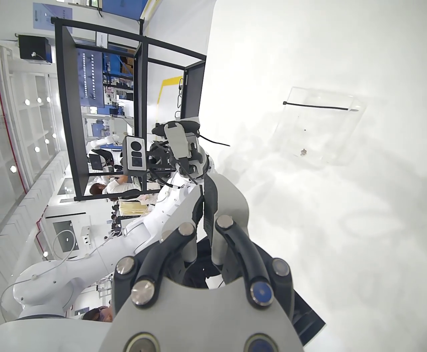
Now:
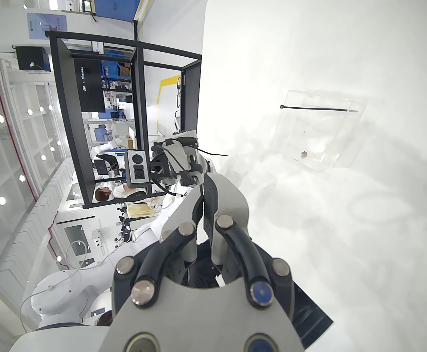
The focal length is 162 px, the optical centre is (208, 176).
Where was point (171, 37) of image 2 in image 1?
[176, 38]
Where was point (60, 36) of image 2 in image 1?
[66, 24]
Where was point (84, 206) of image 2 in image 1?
[75, 198]
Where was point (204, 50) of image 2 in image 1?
[210, 48]
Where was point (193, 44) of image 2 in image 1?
[198, 44]
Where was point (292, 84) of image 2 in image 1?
[295, 83]
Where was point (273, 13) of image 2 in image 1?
[280, 14]
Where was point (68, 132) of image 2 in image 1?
[66, 124]
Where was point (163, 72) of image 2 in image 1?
[166, 72]
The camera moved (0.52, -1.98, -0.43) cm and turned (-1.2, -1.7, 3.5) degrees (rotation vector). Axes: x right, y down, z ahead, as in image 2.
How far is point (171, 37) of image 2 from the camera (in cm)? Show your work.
Match in image 1: (176, 38)
Lens distortion: too large to triangulate
Depth: about 205.7 cm
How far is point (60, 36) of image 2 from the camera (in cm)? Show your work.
Match in image 1: (66, 24)
Lens distortion: too large to triangulate
Depth: about 52.8 cm
